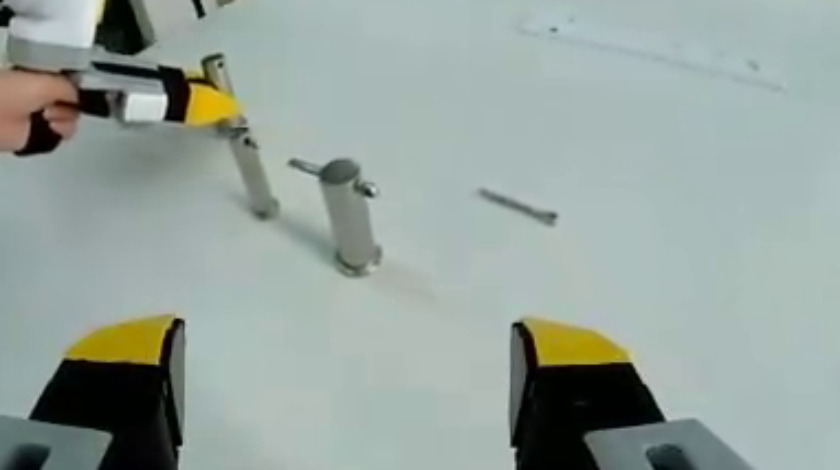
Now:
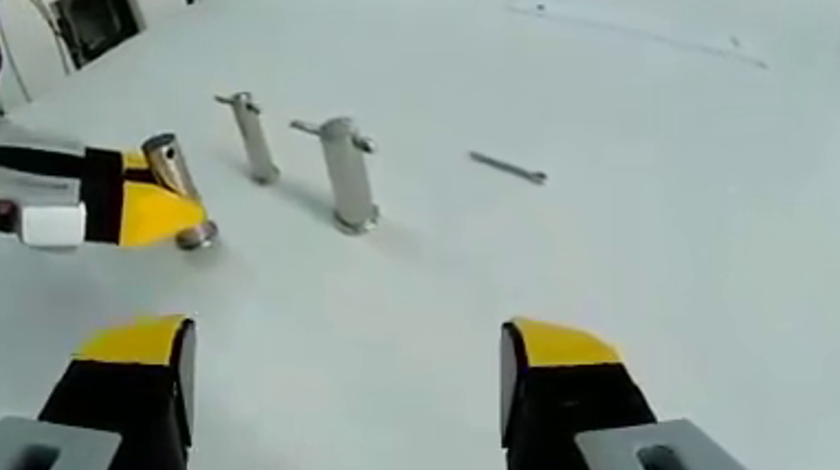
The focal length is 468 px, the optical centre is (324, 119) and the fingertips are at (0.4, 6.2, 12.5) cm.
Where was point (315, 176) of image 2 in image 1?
[315, 215]
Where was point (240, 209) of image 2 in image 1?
[239, 244]
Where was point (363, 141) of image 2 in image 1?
[365, 186]
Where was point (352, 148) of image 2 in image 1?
[354, 192]
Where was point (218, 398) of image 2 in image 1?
[212, 406]
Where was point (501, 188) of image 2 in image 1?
[511, 227]
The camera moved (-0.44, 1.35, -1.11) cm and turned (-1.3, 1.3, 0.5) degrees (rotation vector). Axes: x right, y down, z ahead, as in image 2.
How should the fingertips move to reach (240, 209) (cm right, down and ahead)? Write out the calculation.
In image 1: (239, 244)
Lens distortion: too large to triangulate
Estimated depth ~ 28.7 cm
Right of the camera ~ -5.3 cm
Down from the camera ~ 5.7 cm
Offset = (right, down, depth) - fingertips = (-5.3, 5.7, 28.7) - (0.4, 6.2, 12.5) = (-5.7, -0.5, 16.2) cm
Between the fingers? no
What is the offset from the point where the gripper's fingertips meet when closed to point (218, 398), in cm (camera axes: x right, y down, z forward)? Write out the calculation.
In image 1: (212, 406)
Lens distortion: too large to triangulate
Estimated depth ~ 18.2 cm
Right of the camera ~ -4.8 cm
Down from the camera ~ 12.8 cm
Offset = (right, down, depth) - fingertips = (-4.8, 12.8, 18.2) - (0.4, 6.2, 12.5) = (-5.2, 6.6, 5.7) cm
Between the fingers? no
